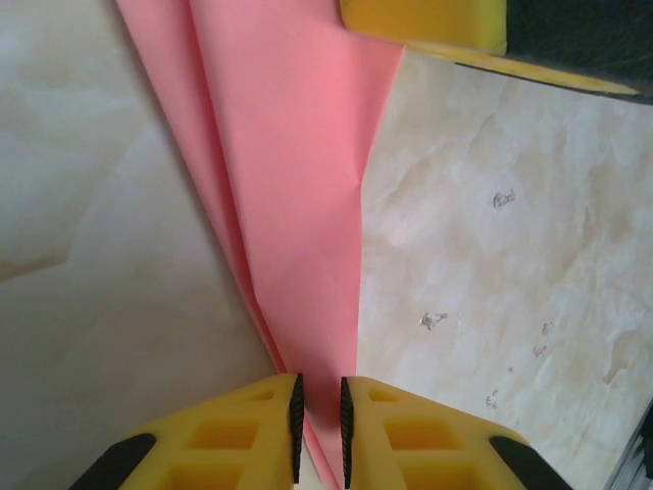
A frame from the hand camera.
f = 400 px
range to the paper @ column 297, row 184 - 3.6 in
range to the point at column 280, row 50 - 3.3 in
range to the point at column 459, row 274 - 5.4 in
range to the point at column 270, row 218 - 3.5 in
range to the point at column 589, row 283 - 7.9 in
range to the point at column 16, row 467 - 2.8 in
